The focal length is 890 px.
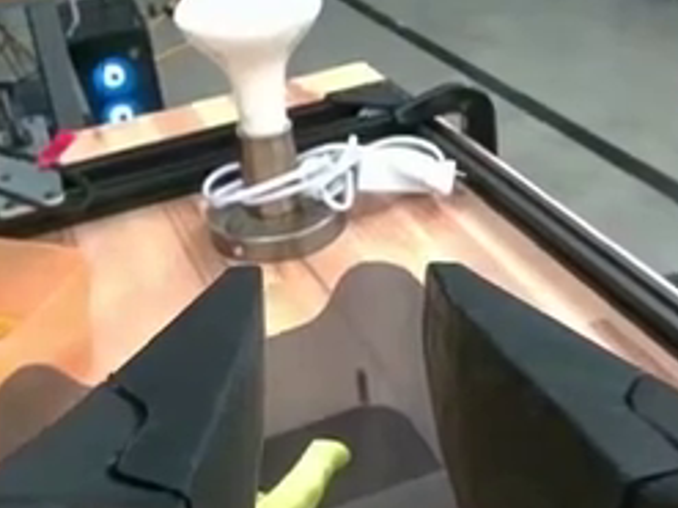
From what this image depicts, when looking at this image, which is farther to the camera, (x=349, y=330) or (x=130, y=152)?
(x=130, y=152)

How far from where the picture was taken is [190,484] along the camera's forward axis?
0.061 metres

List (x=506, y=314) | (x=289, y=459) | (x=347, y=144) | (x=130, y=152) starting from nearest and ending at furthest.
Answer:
(x=506, y=314) < (x=289, y=459) < (x=347, y=144) < (x=130, y=152)

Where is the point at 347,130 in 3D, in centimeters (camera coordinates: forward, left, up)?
(72.2, -0.6, 10.1)

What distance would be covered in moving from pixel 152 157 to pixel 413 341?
1.149ft

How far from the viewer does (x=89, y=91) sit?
82.11 inches

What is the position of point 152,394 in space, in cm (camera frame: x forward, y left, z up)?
(7.3, 1.5, -1.1)

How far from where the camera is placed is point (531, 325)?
88 millimetres

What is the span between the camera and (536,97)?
2762mm

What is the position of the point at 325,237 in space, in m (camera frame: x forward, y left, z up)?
(0.605, 0.010, 0.012)

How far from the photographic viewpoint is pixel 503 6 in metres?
3.503

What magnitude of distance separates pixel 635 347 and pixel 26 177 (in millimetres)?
440

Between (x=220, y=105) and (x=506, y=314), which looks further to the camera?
(x=220, y=105)

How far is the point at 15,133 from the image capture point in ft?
2.248

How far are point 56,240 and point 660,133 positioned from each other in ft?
7.071

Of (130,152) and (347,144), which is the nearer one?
(347,144)

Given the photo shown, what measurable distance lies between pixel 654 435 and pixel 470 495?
0.030 m

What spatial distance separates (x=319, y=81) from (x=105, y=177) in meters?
0.242

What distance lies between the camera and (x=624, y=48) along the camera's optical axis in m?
3.034

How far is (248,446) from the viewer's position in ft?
0.286

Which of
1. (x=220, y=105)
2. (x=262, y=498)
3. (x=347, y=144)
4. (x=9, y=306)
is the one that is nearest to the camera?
(x=262, y=498)

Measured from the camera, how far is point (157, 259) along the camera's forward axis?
0.615 meters
